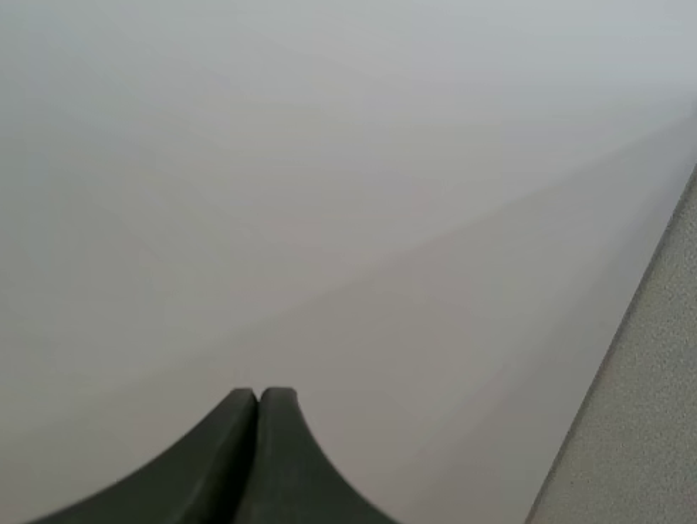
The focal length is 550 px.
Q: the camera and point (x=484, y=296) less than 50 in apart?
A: Yes.
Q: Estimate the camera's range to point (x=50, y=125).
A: Roughly 349 mm.
